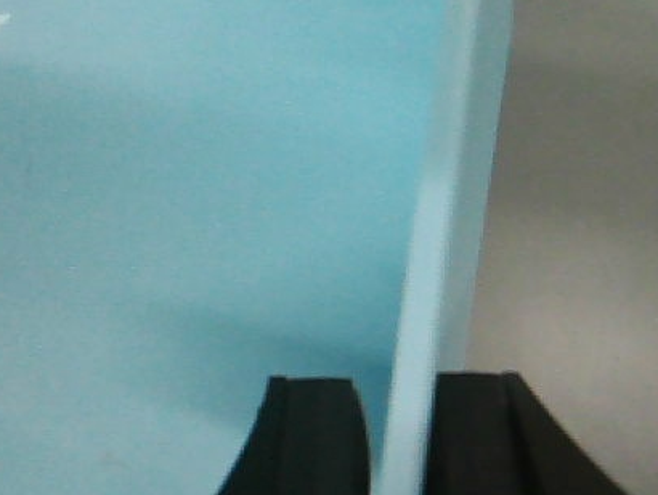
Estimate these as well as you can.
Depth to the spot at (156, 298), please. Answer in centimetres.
Approx. 21.4 centimetres
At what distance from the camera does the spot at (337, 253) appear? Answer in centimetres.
Approx. 21.8 centimetres
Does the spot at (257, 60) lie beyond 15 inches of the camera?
No
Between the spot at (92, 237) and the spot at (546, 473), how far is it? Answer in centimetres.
Approx. 15.5 centimetres
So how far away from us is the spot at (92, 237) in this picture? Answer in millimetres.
Approx. 213 millimetres
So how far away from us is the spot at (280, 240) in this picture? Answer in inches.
Approx. 8.4 inches
